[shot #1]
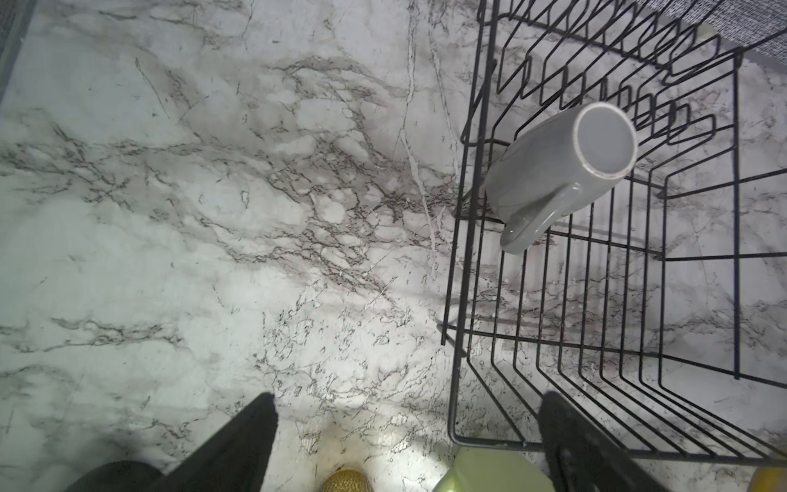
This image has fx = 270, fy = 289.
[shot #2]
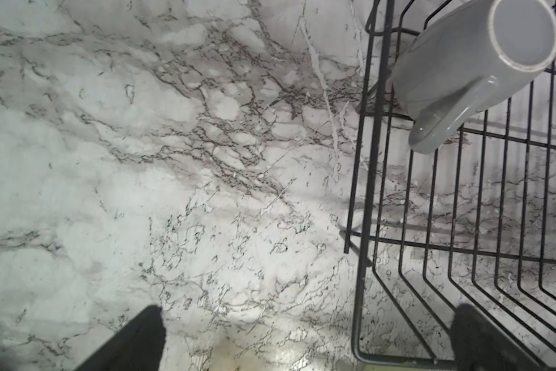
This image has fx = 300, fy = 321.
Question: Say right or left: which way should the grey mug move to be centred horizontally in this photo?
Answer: left

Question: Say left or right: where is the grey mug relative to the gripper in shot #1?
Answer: right

